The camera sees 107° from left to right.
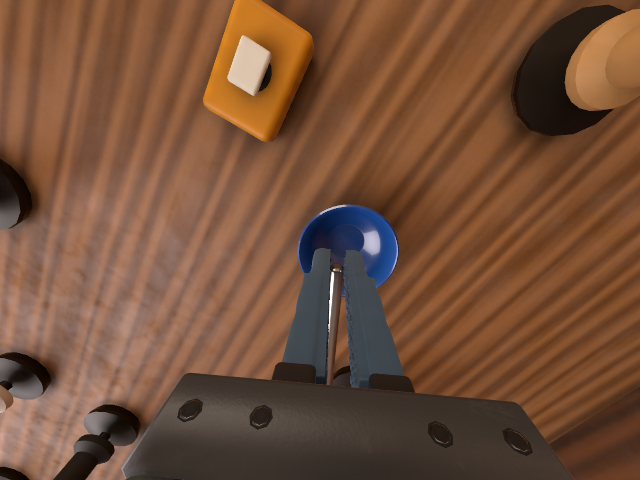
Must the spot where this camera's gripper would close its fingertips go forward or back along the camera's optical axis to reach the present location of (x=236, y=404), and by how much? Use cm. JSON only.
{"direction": "back", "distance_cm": 11.6}

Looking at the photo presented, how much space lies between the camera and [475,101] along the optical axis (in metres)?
0.261

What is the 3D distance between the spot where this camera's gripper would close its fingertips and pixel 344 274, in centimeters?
1.4

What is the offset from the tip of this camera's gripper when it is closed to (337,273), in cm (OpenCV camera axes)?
(0.0, 0.8, -0.8)

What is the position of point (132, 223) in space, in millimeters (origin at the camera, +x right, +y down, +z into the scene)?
(-269, -24, 338)

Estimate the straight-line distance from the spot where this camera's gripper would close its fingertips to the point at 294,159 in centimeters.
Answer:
17.7

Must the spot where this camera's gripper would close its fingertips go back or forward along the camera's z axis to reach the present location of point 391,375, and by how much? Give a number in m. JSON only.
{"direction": "back", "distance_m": 0.097}

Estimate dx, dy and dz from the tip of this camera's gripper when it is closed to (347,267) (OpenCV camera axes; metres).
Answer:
(0.004, 0.002, -0.028)

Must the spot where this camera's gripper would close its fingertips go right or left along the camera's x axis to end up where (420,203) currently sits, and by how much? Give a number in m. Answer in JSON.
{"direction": "right", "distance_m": 0.117}

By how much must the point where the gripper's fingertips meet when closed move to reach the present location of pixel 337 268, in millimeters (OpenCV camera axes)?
(0, 5, -8)

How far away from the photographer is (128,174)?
313 mm

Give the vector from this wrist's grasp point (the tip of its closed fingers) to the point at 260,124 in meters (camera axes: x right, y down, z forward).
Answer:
(-0.075, -0.137, 0.083)

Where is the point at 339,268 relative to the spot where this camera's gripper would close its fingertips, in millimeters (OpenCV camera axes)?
(1, 5, -8)

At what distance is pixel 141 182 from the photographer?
31.6 cm

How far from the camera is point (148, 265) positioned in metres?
0.362

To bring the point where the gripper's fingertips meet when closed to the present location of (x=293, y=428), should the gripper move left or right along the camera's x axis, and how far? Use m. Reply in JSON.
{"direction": "left", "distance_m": 0.018}

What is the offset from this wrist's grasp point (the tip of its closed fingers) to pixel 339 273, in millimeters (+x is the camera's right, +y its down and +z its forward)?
(1, 8, -8)

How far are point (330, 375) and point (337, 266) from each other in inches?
3.87
